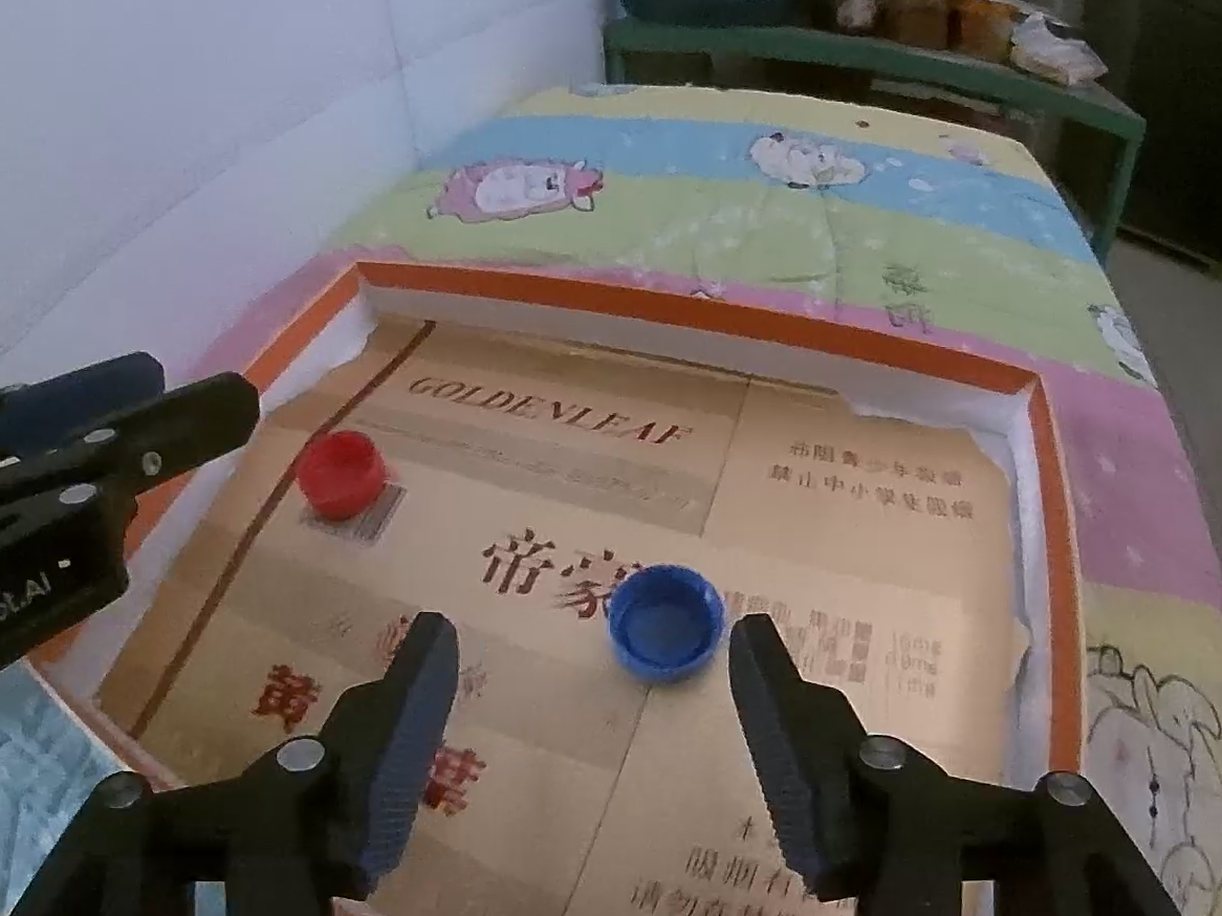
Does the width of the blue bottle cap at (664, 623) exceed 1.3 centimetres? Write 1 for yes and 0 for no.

1

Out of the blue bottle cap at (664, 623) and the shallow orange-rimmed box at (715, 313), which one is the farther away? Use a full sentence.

Of the blue bottle cap at (664, 623) and the shallow orange-rimmed box at (715, 313), the one with the larger depth is the shallow orange-rimmed box.

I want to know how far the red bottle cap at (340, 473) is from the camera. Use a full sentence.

The red bottle cap at (340, 473) appears at a camera distance of 8.2 inches.

